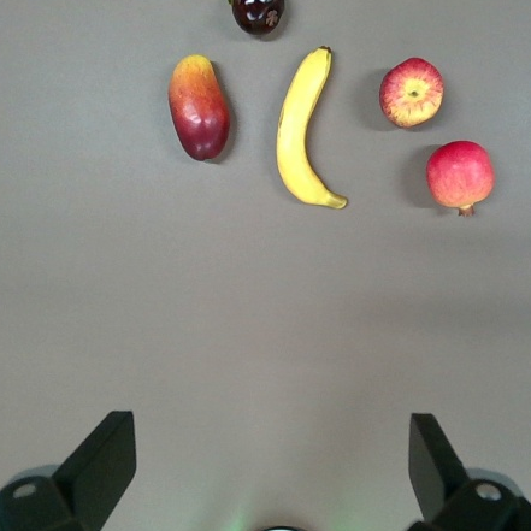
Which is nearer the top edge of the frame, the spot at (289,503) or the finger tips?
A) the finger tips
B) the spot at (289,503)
A
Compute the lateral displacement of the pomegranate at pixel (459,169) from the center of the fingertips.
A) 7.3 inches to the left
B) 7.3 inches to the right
B
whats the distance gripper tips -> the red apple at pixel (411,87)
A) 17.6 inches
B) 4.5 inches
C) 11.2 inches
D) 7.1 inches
A
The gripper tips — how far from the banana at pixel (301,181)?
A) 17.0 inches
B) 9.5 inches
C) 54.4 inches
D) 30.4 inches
A
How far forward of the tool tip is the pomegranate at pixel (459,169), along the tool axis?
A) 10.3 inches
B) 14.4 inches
B
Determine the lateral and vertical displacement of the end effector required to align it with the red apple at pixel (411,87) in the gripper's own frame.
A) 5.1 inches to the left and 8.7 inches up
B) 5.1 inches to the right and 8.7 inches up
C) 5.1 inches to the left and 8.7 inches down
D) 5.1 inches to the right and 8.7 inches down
B
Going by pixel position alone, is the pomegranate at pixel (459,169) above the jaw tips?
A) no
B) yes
B
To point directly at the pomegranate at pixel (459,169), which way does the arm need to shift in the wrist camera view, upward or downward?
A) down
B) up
B
